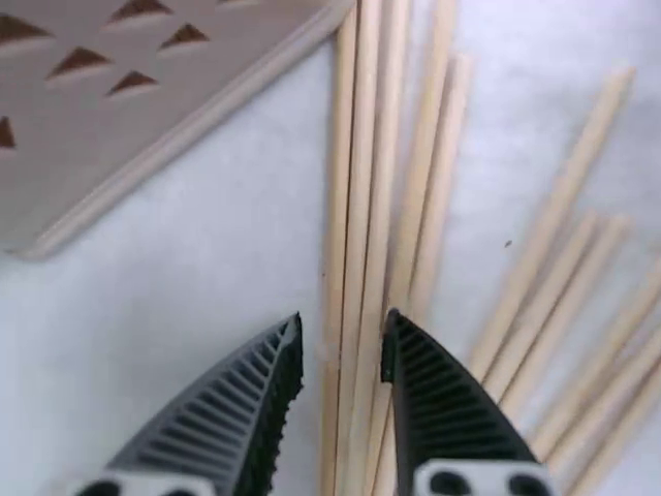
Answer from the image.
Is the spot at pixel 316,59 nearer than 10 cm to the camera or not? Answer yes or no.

No.

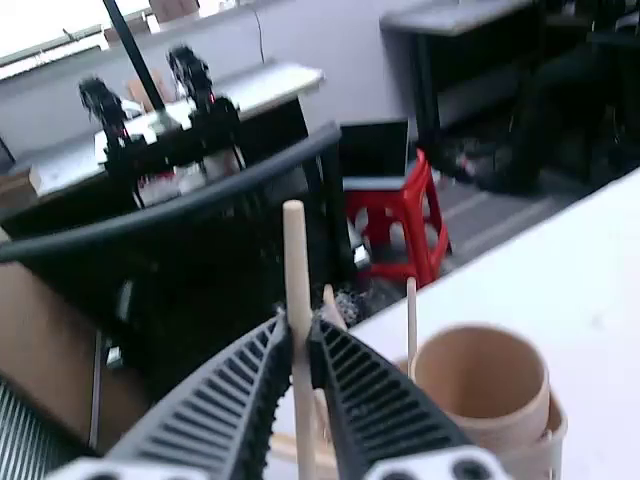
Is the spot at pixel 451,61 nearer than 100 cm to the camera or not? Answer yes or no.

No.

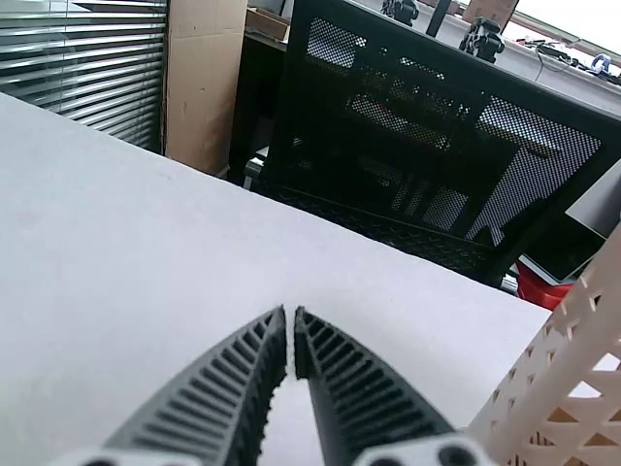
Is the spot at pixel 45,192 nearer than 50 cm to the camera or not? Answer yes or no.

Yes.

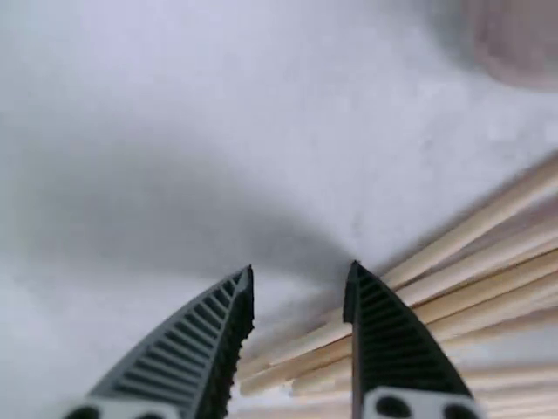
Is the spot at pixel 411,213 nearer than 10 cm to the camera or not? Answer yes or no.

No.

